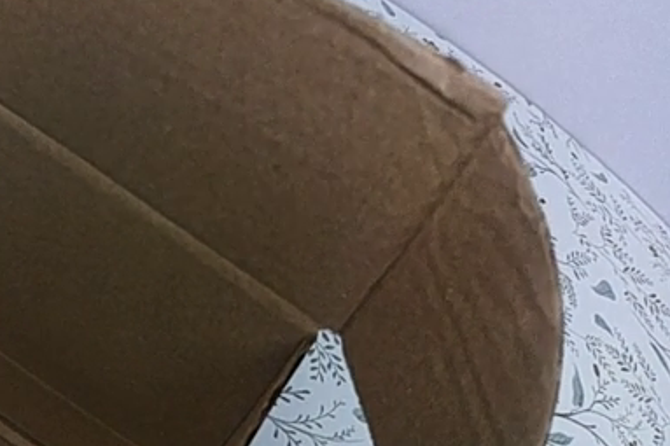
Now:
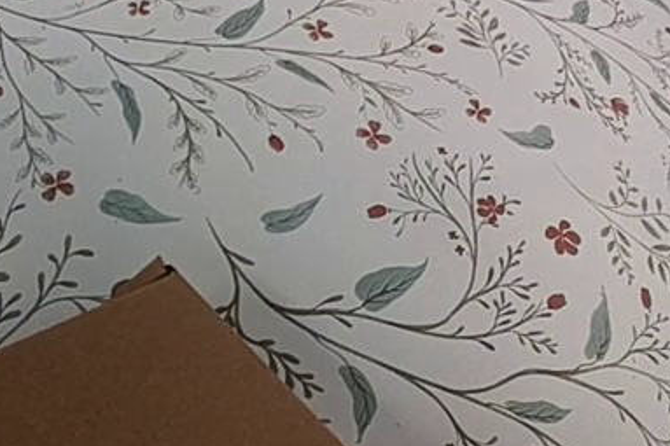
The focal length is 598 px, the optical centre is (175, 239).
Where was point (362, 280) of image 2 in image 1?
out of view
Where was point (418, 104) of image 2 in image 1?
hidden
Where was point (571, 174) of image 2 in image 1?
hidden
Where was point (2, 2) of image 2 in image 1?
out of view
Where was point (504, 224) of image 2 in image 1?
hidden
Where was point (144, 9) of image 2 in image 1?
out of view
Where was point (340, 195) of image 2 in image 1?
out of view
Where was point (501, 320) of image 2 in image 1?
hidden
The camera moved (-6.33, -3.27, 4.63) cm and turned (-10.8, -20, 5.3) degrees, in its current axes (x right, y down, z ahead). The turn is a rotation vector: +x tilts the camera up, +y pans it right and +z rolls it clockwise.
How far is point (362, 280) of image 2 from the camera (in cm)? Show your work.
Match in image 1: out of view, so can't triangulate
Depth by eye: about 21.3 cm
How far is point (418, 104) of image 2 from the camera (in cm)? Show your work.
Match in image 1: hidden, so can't triangulate
Depth by eye: about 24.4 cm
